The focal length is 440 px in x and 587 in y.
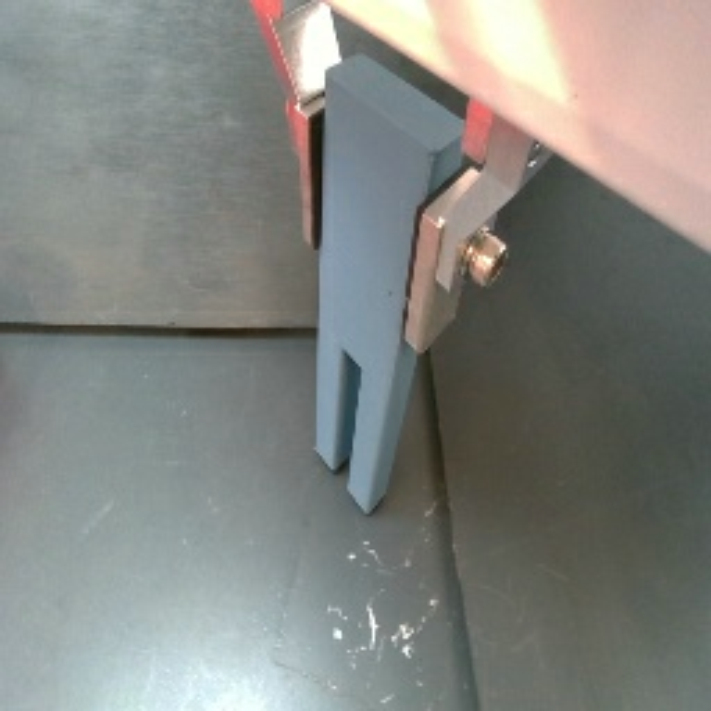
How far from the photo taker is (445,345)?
0.833 ft

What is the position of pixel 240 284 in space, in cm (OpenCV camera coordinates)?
(-6.6, -3.4, 26.9)

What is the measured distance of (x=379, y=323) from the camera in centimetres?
15.9

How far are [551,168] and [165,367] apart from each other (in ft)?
0.799

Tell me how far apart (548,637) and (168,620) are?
0.159 m

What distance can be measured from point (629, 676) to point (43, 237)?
332 millimetres

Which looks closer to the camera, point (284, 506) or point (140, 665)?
point (140, 665)

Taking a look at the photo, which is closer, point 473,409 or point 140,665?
point 140,665

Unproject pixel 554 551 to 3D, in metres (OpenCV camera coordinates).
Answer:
(0.082, 0.057, 0.171)

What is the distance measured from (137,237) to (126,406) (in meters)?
0.078

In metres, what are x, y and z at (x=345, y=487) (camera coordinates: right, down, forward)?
(-0.001, 0.051, 0.228)

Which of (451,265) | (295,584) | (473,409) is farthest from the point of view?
(473,409)

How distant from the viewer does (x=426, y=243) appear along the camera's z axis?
121 mm

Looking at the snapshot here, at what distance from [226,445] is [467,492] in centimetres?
12.9

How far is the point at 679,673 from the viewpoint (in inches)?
5.24

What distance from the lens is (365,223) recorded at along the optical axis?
14.2cm

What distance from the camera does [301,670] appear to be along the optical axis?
0.606 ft

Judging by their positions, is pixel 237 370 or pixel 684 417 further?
pixel 237 370

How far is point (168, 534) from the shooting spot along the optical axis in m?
0.213

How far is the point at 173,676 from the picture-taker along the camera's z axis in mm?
182

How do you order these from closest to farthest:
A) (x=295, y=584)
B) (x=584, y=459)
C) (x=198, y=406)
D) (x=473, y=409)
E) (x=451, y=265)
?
(x=451, y=265), (x=584, y=459), (x=295, y=584), (x=473, y=409), (x=198, y=406)

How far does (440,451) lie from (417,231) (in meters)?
0.136

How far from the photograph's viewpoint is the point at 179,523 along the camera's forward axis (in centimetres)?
21.6
